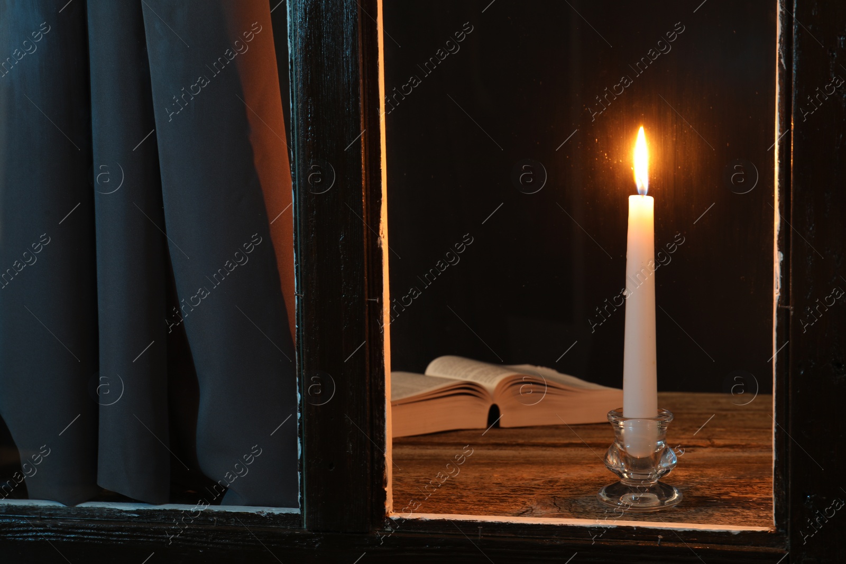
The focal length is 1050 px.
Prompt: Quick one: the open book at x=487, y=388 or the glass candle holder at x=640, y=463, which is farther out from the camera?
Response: The open book.

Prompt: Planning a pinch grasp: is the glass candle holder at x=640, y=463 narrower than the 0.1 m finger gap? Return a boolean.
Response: True

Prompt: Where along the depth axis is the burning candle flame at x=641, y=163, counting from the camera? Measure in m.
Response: Approx. 0.730 m.

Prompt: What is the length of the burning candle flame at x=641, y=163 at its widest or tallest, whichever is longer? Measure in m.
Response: Approx. 0.048 m.

